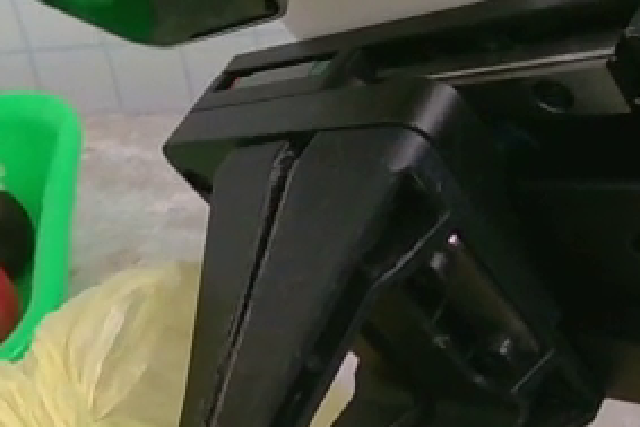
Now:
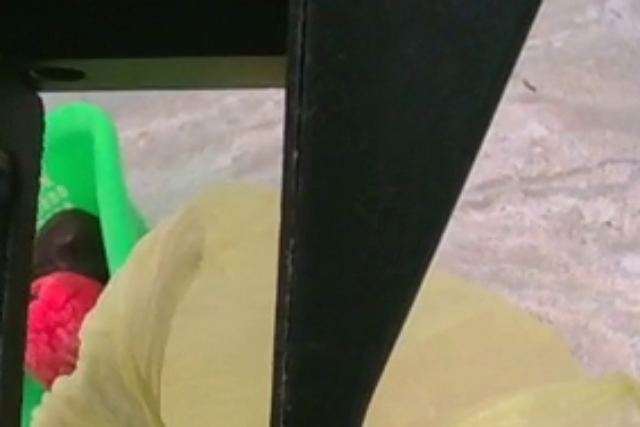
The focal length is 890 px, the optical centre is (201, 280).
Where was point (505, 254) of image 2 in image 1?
hidden
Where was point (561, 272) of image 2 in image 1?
out of view
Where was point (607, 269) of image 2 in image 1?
out of view
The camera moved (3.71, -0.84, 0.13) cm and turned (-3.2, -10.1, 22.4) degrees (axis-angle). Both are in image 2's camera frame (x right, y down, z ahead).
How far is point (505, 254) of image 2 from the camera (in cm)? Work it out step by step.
Match in image 1: hidden, so can't triangulate
Estimated depth ≈ 41.3 cm
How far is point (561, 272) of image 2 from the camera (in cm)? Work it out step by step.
Match in image 1: out of view, so can't triangulate
Estimated depth ≈ 39.0 cm
